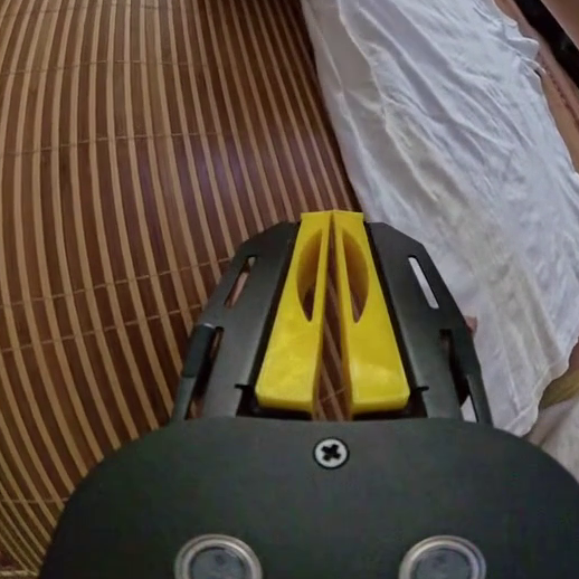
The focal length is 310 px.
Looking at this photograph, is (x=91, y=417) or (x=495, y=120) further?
(x=495, y=120)

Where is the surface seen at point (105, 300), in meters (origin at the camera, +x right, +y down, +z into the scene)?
(-0.126, 0.013, 0.201)

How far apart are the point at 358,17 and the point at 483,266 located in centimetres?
40.2

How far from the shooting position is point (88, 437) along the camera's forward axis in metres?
0.187

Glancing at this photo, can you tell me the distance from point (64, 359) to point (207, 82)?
260mm

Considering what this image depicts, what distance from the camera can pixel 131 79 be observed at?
21.4 cm

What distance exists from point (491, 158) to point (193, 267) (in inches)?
18.92

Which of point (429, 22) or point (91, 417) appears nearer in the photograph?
point (91, 417)

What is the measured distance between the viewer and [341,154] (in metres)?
0.300

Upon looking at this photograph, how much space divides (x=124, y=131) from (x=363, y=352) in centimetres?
24.3

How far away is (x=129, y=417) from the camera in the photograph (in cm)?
20.0

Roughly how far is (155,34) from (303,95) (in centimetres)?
16.8

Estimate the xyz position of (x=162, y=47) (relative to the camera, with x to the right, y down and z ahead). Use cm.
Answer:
(-13.0, -21.7, 22.6)

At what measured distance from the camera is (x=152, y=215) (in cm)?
22.0

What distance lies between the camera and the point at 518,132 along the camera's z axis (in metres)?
0.470

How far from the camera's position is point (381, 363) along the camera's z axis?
7.3cm

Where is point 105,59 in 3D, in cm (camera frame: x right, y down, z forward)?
(-17.2, -18.7, 20.2)

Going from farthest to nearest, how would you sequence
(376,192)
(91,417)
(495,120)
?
(495,120) > (376,192) > (91,417)

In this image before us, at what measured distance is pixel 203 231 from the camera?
0.237 meters

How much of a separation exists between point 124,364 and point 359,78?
0.356m

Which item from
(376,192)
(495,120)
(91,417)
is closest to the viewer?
(91,417)

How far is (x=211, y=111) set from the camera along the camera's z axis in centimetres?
24.8

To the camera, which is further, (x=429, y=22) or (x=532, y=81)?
(x=532, y=81)
